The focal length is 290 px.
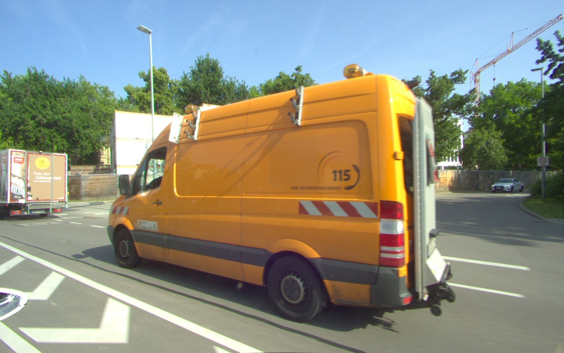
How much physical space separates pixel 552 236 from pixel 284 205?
31.5 feet

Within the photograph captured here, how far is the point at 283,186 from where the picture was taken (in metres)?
3.27

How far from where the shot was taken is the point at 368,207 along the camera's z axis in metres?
2.58

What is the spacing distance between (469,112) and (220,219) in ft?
107

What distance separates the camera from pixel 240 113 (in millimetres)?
3760

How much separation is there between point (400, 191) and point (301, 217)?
1.02m

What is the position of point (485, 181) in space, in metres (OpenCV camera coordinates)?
(23.72, -0.11, 33.65)

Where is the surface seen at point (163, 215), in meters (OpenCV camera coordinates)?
(-1.86, 0.50, 4.51)

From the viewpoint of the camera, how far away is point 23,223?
11.5m

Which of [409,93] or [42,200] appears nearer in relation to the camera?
[409,93]

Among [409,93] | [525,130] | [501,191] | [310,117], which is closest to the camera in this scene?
[409,93]

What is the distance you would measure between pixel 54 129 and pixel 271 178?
4534cm

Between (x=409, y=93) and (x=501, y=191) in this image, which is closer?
(x=409, y=93)

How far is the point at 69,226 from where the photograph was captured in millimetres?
10737

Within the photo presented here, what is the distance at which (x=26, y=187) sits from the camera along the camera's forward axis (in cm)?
1263

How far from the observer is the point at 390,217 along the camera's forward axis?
2473mm

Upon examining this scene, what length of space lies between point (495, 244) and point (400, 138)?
6.35 m

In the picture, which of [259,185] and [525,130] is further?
[525,130]

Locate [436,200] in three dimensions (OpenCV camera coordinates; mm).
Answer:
(1368, 156, 2562)

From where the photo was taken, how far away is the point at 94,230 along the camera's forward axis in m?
9.79

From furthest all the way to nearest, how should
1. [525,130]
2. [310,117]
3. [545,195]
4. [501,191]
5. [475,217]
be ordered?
[525,130]
[501,191]
[545,195]
[475,217]
[310,117]

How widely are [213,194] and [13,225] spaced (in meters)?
11.7

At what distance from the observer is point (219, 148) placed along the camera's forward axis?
12.8 feet
